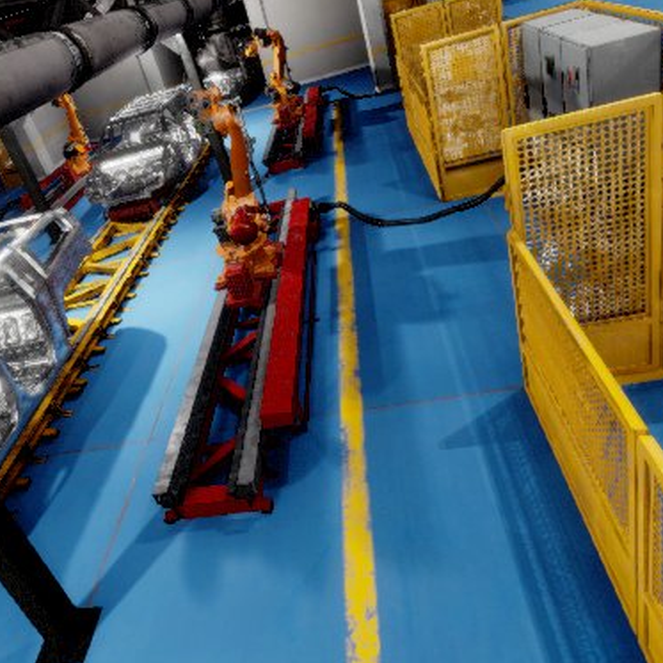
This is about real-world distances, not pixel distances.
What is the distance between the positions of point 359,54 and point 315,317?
1427cm

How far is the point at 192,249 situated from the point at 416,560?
642cm

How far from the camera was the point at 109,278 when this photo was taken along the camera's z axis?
28.8 ft

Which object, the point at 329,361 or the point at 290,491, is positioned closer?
the point at 290,491

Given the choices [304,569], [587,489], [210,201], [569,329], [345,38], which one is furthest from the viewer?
[345,38]

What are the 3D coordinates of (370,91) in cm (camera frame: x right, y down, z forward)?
(105, -662, 1505)

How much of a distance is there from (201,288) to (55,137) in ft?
43.2

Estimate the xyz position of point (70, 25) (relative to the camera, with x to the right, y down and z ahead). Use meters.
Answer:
(-2.19, -2.57, 4.25)

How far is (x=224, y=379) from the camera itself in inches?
229

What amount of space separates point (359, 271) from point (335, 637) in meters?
4.40

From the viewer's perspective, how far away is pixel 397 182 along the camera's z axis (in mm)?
9396

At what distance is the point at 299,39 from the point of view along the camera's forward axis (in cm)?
1744

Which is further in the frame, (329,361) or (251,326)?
(251,326)

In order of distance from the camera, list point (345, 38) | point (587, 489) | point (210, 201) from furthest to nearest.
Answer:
point (345, 38) > point (210, 201) > point (587, 489)

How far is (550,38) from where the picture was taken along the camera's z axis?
6044 millimetres

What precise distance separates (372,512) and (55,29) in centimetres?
442

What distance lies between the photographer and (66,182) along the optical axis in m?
13.5

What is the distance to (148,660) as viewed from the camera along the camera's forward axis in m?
3.90

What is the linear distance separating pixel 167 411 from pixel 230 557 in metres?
1.94

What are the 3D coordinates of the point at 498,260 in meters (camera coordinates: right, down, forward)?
(1.89, -0.87, 6.80)

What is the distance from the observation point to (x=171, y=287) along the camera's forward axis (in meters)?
8.17

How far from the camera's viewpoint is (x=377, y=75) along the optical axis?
14545 millimetres

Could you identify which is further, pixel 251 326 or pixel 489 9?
pixel 489 9
